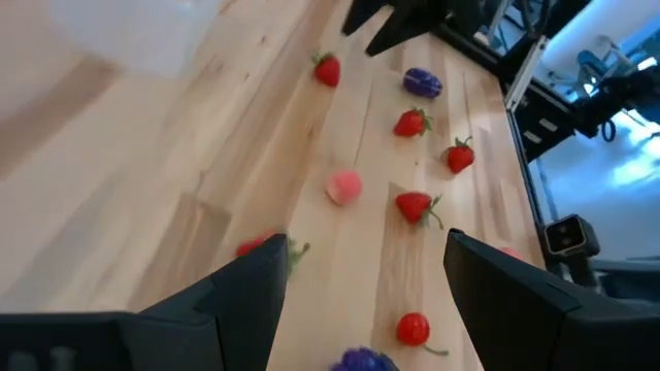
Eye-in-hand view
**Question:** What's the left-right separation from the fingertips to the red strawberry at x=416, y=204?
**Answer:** Should be 2.8 in right.

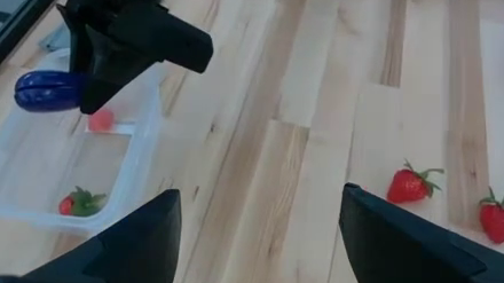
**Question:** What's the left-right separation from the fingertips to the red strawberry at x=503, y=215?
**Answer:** Should be 8.9 in right.

